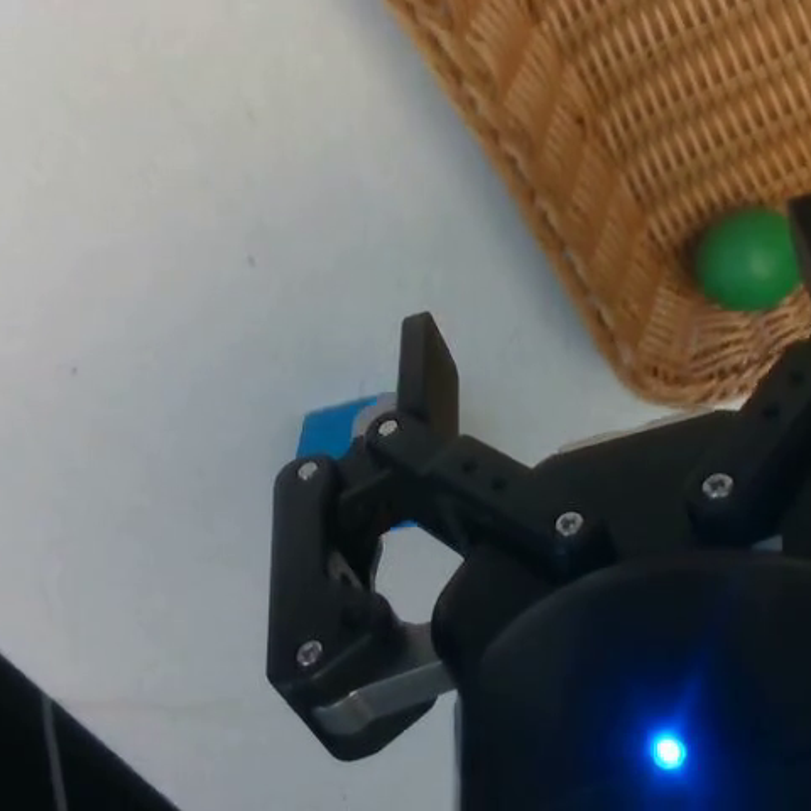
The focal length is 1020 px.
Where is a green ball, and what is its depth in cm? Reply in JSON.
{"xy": [745, 257], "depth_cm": 40.6}
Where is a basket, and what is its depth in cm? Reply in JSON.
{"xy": [632, 119], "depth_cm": 40.7}
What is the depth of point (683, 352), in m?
0.44
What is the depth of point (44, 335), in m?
0.49
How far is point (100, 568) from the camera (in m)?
0.60
